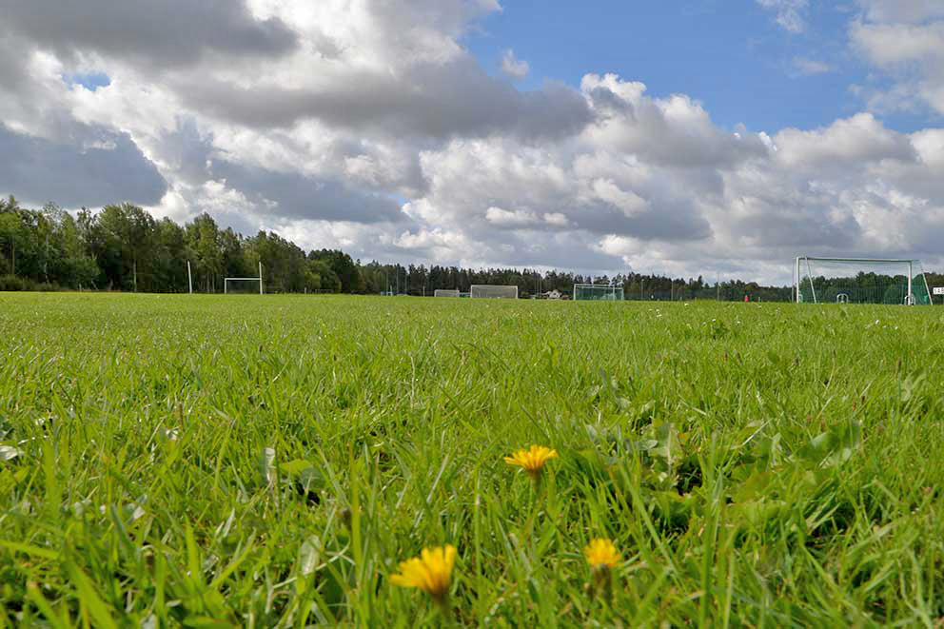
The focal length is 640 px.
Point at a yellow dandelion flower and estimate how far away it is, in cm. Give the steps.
Pixel: (428, 571)
Opposite edges: (394, 584), (455, 560)
Size in pixels = sqrt((455 - 394)^2 + (584 - 560)^2) = 66 px
Physical size: about 2.7 cm
Distance = focal length * physical size / size in pixels = 640 * 2.7 / 66 = 26.2 cm
